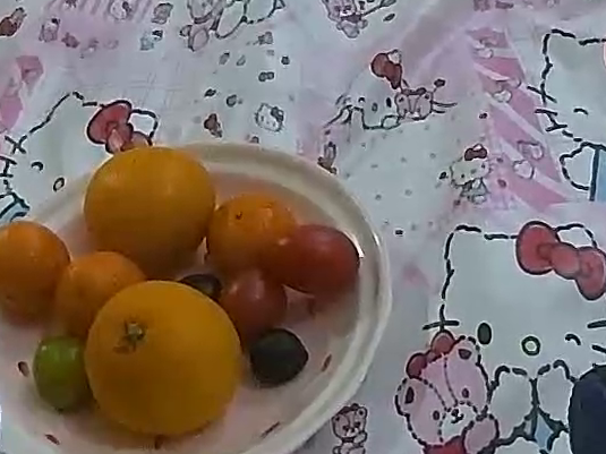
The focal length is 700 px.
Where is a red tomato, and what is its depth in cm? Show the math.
Position in the image: (317, 257)
Edges: (273, 244), (357, 274)
Apparent size = √((357 − 273)² + (274 − 244)²) = 89 px
Actual size ≈ 3.8 cm
Distance from the camera = focal length × actual size ÷ apparent size = 700 × 3.8 ÷ 89 = 29.9 cm
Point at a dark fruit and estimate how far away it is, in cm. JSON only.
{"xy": [280, 357], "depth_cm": 28.1}
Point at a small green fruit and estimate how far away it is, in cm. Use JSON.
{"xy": [62, 370], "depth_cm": 27.9}
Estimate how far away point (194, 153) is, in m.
0.369
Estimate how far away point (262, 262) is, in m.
0.308
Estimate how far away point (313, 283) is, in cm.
29.3
